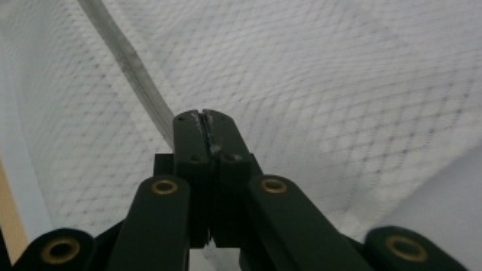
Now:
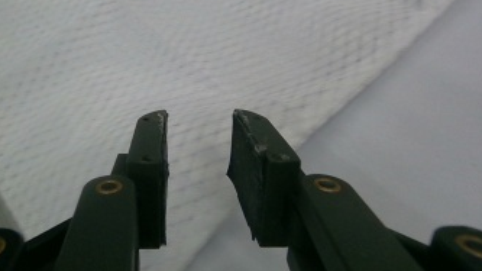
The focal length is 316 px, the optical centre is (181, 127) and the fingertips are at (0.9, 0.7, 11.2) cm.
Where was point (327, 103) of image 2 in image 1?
out of view
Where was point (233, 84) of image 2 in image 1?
[425, 41]
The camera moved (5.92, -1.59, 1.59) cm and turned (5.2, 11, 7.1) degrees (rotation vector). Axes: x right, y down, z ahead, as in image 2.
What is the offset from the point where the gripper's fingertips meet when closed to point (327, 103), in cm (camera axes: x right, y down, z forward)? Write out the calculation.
In image 1: out of view, so can't triangulate
Depth by eye ~ 15.2 cm
Right of the camera = (x - centre x) * depth / focal length = (327 - 181) * 15.2 / 316 = 7.0 cm
Down from the camera = (y - centre y) * depth / focal length = (103 - 127) * 15.2 / 316 = -1.2 cm
From the fingertips = (right, down, depth) - fingertips = (7.0, -1.2, 15.2) - (0.9, 0.7, 11.2) = (6.1, -1.9, 4.0) cm
Would the fingertips close on that exact spot? no
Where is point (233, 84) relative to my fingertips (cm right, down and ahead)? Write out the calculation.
In image 1: (425, 41)
Lens distortion: small
Corrected for the turn = (425, 41) rotated by (-5.2, -11, -7.1) degrees = (327, 57)
Shift in x = 327 - 233 = 94 px
Pixels from centre = 327 - 181 = 146 px
Depth = (focal length * move right - pixels from centre * move ahead) / shift = (316 * 5.92 - 146 * 1.59) / 94 = (1870.72 - 232.14) / 94 = 1638.58 / 94 = 17.4 cm
Right of the camera = (x - centre x) * depth / focal length = (233 - 181) * 17.4 / 316 = 2.9 cm
Down from the camera = (y - centre y) * depth / focal length = (84 - 127) * 17.4 / 316 = -2.4 cm
From the fingertips = (right, down, depth) - fingertips = (2.9, -2.4, 17.4) - (0.9, 0.7, 11.2) = (2.0, -3.1, 6.2) cm
Would the fingertips close on that exact spot? no
